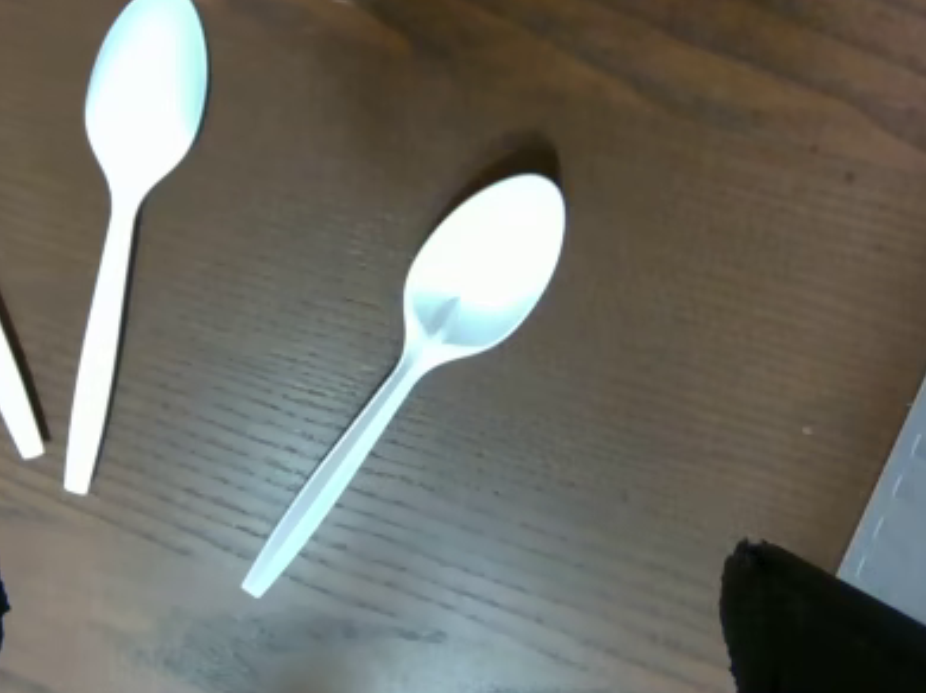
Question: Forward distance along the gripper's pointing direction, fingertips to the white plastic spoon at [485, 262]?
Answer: 14.1 cm.

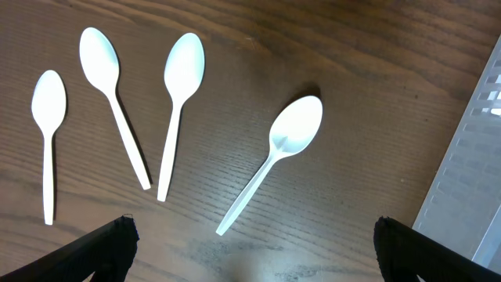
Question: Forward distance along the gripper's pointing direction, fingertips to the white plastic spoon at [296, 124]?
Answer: 14.1 cm.

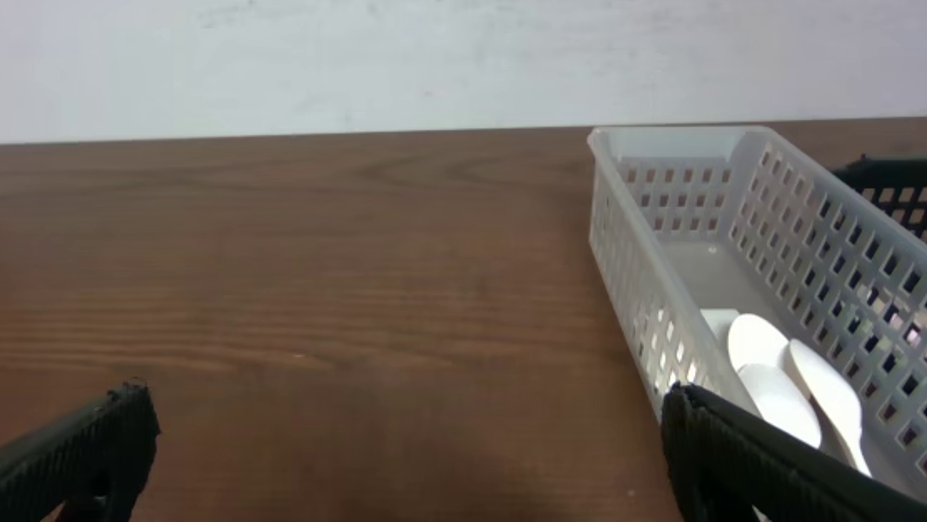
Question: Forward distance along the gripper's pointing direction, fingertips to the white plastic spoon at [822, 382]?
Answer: 14.1 cm.

